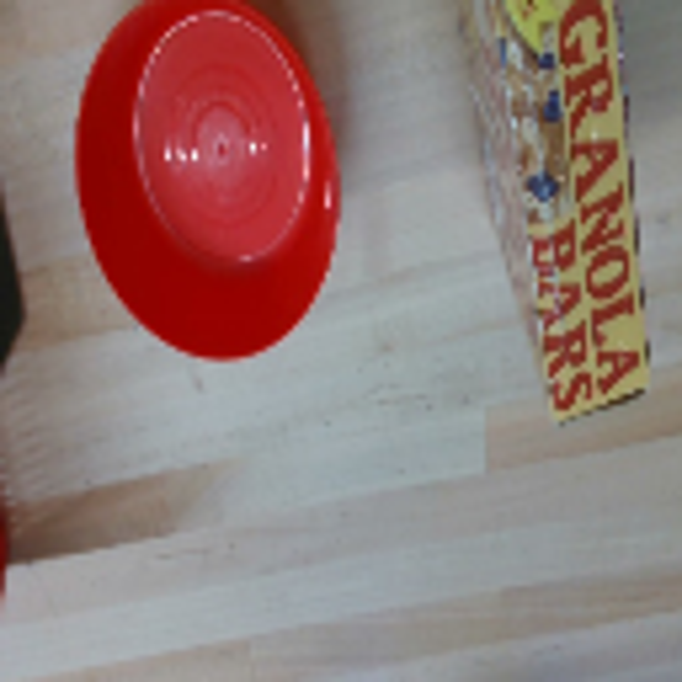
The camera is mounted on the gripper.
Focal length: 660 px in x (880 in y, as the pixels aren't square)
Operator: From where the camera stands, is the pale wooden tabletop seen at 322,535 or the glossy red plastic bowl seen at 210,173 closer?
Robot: glossy red plastic bowl
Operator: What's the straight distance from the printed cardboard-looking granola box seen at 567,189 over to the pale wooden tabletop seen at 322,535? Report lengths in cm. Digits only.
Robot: 26.4
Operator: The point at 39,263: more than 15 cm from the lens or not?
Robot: Yep.
